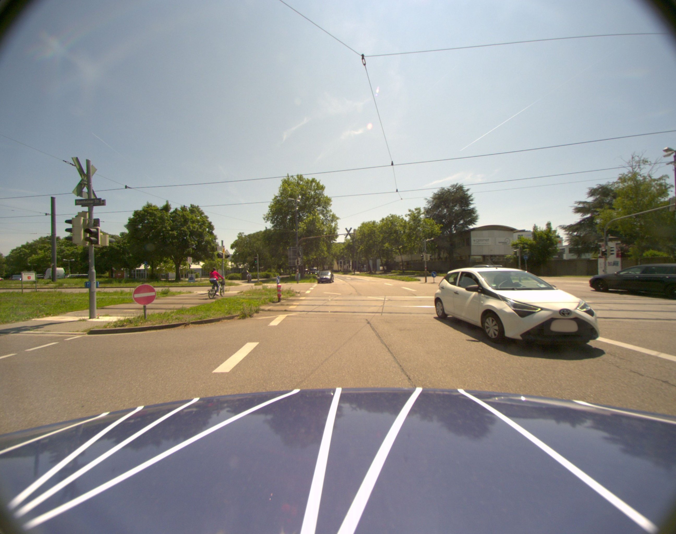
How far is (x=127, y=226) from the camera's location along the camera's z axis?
3400 centimetres

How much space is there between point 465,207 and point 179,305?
49.4 meters

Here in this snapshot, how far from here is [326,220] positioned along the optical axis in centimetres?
4335

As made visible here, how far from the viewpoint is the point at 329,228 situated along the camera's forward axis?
39091mm

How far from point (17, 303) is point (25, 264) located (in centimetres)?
10426

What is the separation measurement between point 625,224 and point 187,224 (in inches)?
2223

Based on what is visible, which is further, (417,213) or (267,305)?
(417,213)

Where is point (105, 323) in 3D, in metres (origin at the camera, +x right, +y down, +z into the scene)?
(-7.58, 1.75, 7.69)

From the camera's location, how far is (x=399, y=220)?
45.9m

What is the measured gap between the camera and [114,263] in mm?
44810

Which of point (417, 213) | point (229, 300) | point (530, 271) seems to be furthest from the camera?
point (417, 213)

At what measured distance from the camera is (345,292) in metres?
16.3

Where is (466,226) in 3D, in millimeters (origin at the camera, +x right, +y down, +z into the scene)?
(24197, -8171, 45179)

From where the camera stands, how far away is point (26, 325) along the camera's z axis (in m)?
7.62

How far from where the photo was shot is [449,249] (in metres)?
46.2

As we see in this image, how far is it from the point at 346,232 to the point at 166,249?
25947 mm

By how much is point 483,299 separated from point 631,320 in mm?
5481

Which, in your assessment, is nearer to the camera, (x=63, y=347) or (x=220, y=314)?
(x=63, y=347)

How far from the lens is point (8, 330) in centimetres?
709

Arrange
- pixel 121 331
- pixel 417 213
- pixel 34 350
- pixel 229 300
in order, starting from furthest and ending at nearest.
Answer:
pixel 417 213
pixel 229 300
pixel 121 331
pixel 34 350

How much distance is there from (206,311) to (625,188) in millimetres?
42298

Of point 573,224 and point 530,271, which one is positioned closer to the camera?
point 530,271

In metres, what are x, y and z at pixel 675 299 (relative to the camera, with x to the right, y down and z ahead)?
(14.93, 1.34, 10.55)
